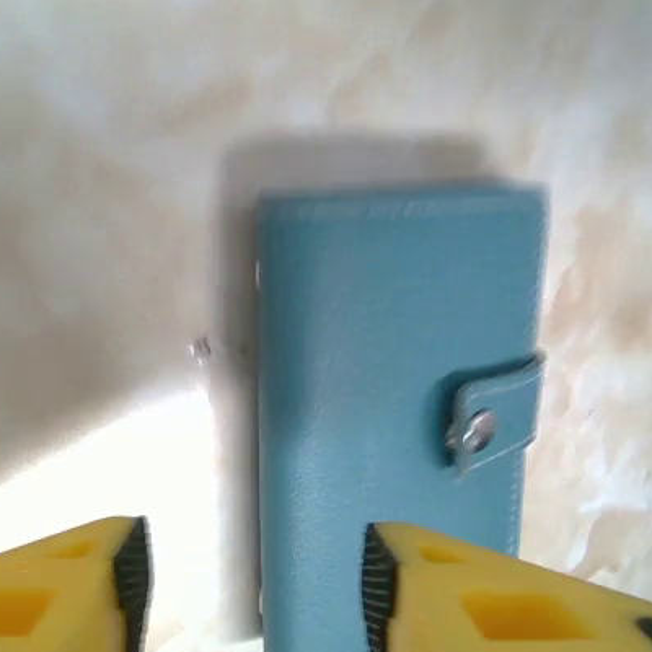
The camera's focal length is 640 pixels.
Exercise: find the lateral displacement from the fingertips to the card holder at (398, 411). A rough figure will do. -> Probably 3 cm to the right.
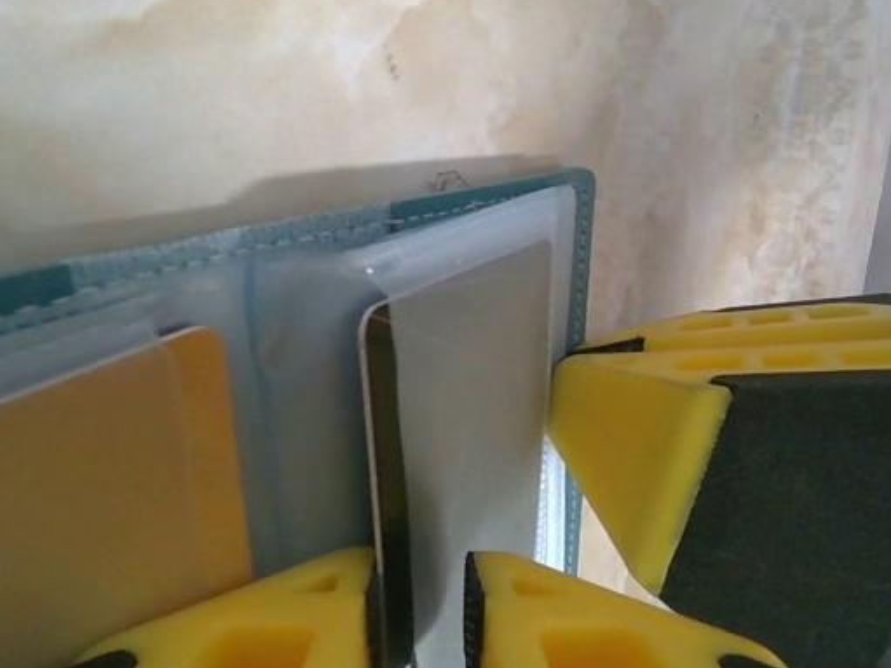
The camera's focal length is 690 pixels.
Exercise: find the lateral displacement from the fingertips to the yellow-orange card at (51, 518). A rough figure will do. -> Probably 3 cm to the left.
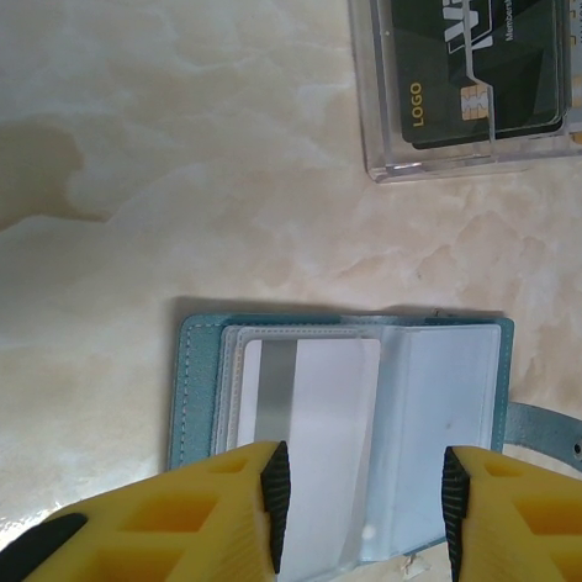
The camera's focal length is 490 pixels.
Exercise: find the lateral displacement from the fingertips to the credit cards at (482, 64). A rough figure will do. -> Probably 4 cm to the right.
